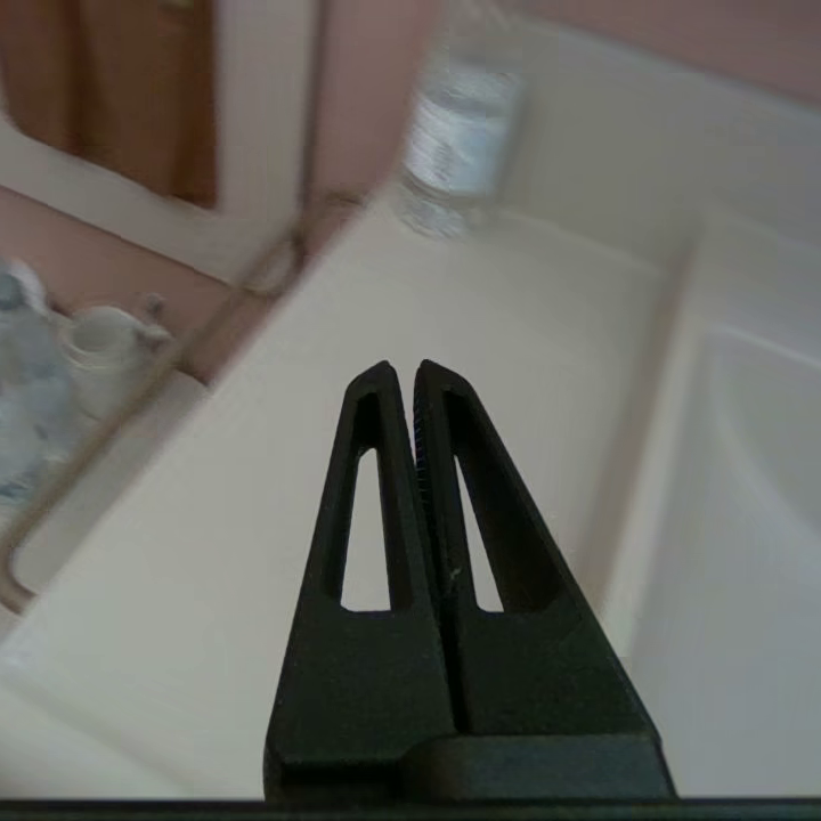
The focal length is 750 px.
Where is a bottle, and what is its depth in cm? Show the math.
Location: (469, 92)
Opposite edges: (414, 107), (516, 129)
Apparent span = √((516 - 414)² + (129 - 107)²) = 104 px
True span ≈ 7.6 cm
Distance from the camera = focal length · true span / apparent span = 750 · 7.6 / 104 = 54.8 cm
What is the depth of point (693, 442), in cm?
43.4
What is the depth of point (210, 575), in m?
0.40
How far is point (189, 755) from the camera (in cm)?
33.2
